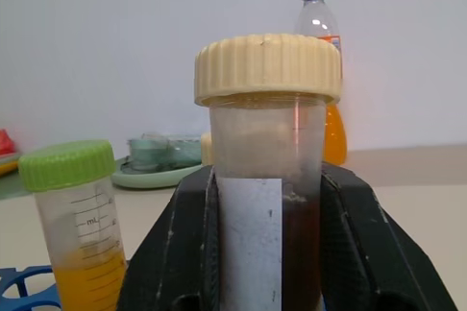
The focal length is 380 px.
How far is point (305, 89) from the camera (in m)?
0.074
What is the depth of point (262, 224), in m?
0.075
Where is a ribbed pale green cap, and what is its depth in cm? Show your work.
Position in the image: (72, 164)
Edges: (20, 174), (112, 156)
Size in pixels = √((112 − 20)² + (174 − 156)²) = 94 px
True size ≈ 3.3 cm
Depth = focal length × true size / size in pixels = 380 × 3.3 / 94 = 13.3 cm
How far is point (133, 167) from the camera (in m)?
0.593
